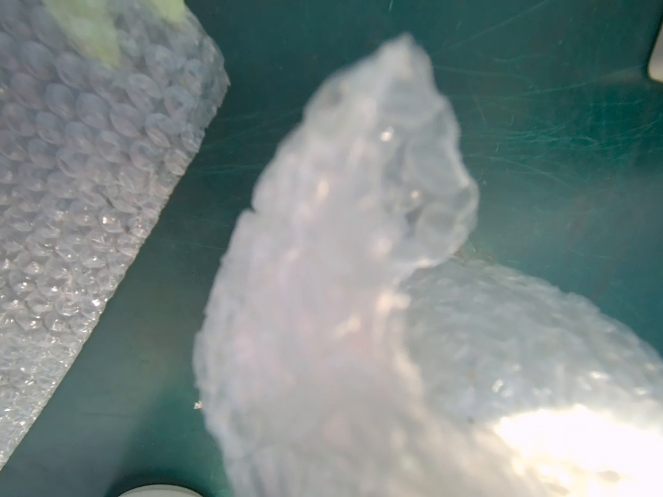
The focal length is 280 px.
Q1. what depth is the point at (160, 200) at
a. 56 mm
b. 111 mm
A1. b

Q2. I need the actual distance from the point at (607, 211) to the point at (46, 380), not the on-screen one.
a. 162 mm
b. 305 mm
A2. b

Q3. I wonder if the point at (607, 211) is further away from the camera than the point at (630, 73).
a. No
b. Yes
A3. b

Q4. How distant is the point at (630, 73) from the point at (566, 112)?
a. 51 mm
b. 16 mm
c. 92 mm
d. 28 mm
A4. d

